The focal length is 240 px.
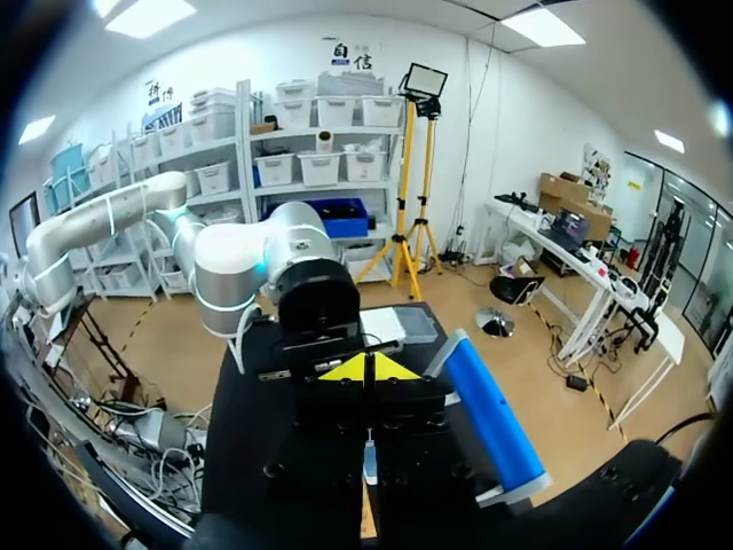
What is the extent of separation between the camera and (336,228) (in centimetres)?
177.9

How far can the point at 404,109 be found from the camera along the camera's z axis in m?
1.52

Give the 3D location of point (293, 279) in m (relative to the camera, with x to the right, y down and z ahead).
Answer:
(-0.057, 0.009, 0.172)

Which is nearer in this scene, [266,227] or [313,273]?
[313,273]

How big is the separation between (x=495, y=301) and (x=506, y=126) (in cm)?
196.1

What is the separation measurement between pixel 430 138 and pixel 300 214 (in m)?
1.72

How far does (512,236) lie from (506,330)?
4.990ft

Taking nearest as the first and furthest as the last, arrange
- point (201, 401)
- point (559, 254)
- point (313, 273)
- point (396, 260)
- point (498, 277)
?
point (313, 273) < point (201, 401) < point (559, 254) < point (498, 277) < point (396, 260)

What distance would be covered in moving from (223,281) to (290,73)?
7.244ft

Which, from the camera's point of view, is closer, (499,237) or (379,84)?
(379,84)

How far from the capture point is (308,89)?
1.35 meters

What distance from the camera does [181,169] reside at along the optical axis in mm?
1650

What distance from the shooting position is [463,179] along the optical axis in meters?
2.31

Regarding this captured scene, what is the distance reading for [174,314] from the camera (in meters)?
1.70

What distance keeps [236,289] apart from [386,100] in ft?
5.40

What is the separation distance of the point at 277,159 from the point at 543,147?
3.08 m

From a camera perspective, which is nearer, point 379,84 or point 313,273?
point 313,273

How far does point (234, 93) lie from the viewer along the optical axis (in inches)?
52.12

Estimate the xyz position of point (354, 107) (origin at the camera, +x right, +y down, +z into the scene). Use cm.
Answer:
(-12.6, -119.8, 152.4)

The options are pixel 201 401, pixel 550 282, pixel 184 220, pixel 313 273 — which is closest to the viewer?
pixel 313 273

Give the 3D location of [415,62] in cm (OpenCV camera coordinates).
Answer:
(41.4, -193.3, 164.5)

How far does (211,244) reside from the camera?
0.27 m

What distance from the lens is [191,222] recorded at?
40.2cm
